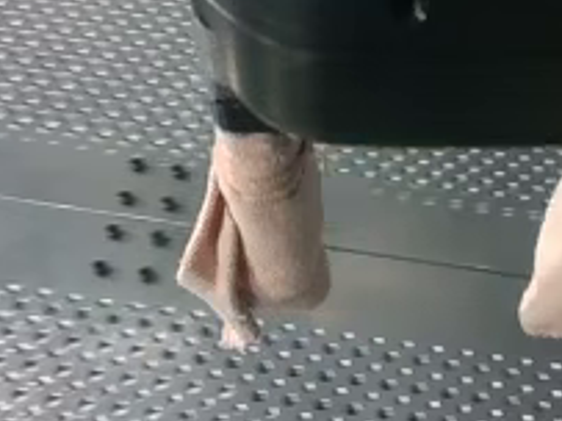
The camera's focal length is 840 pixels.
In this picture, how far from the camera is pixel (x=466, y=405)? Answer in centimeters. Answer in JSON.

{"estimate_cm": 52.4}

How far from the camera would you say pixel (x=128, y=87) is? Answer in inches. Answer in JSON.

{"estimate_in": 27.0}

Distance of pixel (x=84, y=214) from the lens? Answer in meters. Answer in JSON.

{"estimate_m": 0.612}

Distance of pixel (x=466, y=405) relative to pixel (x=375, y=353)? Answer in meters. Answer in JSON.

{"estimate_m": 0.068}

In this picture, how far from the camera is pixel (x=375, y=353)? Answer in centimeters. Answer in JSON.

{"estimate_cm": 54.6}

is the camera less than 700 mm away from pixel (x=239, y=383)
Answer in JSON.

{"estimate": true}

